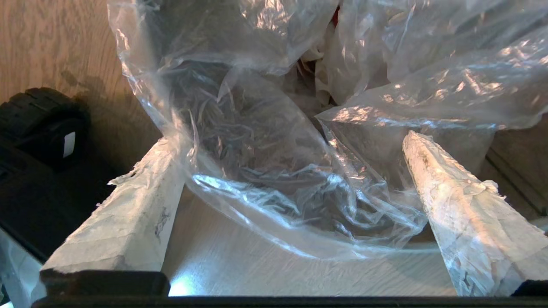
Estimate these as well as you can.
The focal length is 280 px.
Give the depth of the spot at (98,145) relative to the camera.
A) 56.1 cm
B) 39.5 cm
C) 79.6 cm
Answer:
A
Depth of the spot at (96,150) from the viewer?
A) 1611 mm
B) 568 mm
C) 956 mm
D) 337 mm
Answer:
B
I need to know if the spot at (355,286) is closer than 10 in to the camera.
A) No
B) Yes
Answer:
A
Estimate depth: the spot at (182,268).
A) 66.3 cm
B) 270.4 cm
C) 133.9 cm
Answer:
A
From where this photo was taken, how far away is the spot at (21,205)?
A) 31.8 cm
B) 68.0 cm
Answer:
A
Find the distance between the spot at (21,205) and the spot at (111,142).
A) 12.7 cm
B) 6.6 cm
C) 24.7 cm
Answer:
C
